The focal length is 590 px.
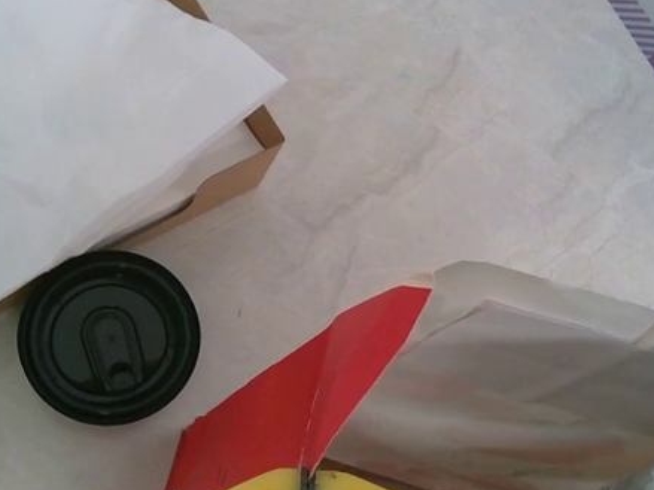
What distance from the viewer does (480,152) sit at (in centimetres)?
49.6

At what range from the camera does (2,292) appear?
0.256m

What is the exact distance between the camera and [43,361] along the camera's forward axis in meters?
0.289

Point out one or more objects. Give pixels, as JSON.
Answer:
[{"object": "bag", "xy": [285, 408]}]

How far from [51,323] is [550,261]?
1.228ft

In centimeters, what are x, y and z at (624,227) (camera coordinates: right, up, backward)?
(26.6, 1.5, -53.1)

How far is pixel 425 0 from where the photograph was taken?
541 millimetres

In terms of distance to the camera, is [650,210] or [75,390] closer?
[75,390]

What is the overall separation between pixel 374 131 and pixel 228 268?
0.551ft

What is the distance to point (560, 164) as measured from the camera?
1.737 ft

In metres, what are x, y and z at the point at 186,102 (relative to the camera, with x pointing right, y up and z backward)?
(-0.075, 0.076, -0.316)

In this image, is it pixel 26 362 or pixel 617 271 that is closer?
pixel 26 362

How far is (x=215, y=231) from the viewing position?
14.88 inches

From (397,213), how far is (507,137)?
146 millimetres

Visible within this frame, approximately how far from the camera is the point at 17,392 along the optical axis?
29.9cm

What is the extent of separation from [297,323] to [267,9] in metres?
0.252

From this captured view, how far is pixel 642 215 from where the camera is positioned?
54.7 cm

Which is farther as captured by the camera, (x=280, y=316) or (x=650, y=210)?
(x=650, y=210)
